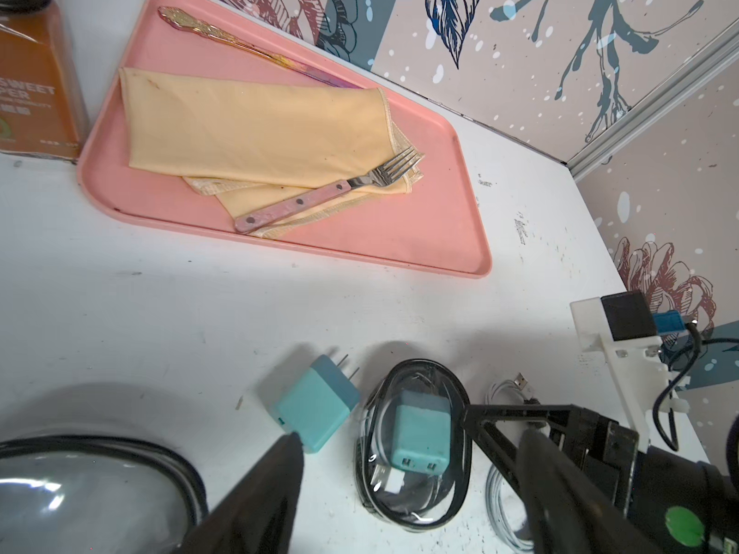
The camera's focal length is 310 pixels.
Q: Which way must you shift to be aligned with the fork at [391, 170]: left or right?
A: Left
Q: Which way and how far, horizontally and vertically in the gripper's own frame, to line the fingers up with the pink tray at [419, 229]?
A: Right by 11mm, down by 37mm
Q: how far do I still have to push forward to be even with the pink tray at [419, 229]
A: 284mm
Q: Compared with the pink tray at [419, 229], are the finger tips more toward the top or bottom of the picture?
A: Bottom
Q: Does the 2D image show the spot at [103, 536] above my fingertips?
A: No
